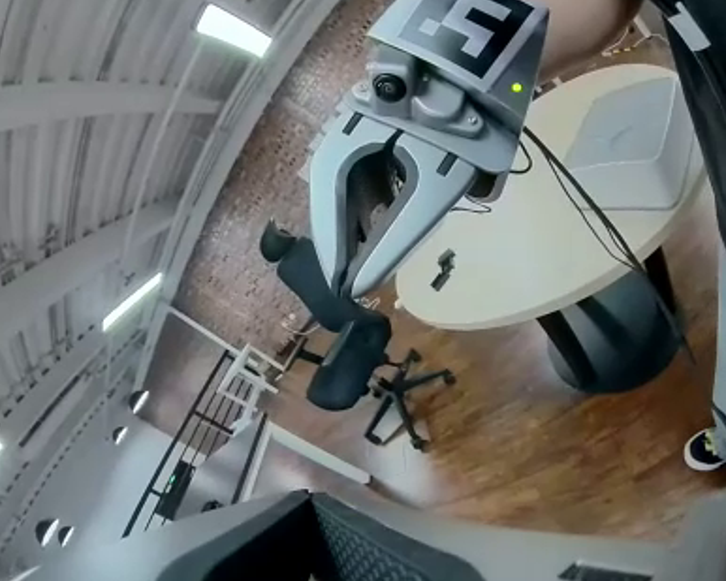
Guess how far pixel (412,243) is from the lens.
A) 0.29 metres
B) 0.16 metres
B)

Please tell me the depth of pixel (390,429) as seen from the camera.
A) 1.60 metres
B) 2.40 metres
A)

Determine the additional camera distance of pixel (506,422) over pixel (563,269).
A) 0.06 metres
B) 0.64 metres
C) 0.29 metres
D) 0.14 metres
B)

